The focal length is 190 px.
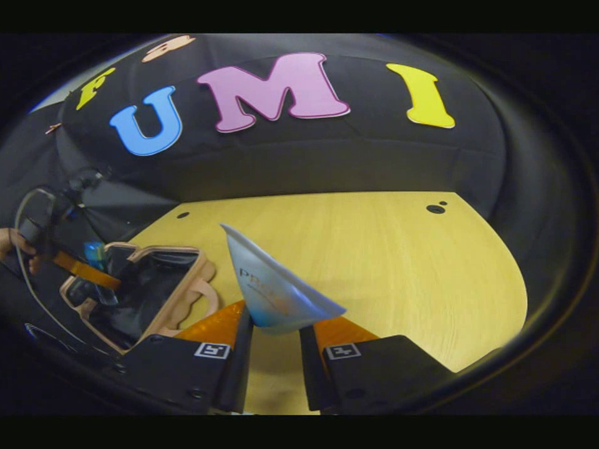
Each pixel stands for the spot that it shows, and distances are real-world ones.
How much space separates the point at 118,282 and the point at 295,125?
0.639 m

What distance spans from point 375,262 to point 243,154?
19.31 inches

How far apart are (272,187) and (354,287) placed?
0.457 metres

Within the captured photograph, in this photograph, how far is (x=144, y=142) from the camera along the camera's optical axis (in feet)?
1.412

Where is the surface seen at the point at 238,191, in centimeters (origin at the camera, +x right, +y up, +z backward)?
(-21.5, 13.6, -64.3)

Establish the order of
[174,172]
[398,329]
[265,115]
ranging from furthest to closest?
[174,172] → [265,115] → [398,329]

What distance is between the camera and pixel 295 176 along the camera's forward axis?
0.577 metres

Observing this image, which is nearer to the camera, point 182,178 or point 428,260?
point 428,260

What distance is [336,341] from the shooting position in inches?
3.13

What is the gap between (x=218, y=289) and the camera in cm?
30.3

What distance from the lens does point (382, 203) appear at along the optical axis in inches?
19.65

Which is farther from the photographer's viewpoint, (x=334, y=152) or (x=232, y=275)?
(x=334, y=152)

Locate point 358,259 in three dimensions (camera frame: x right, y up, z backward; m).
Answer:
(0.112, -0.071, -0.334)

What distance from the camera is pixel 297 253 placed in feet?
1.233

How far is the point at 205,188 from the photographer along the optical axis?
63.8cm

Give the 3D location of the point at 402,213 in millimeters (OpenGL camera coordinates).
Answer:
(279, 39, -445)

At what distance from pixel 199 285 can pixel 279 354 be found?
0.617 ft

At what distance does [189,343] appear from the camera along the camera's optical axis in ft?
0.189

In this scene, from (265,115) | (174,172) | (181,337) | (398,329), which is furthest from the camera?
(174,172)

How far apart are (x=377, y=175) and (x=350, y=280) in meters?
0.401

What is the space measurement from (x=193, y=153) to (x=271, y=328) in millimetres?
636

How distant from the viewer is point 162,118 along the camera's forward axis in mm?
377

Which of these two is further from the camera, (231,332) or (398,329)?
(398,329)
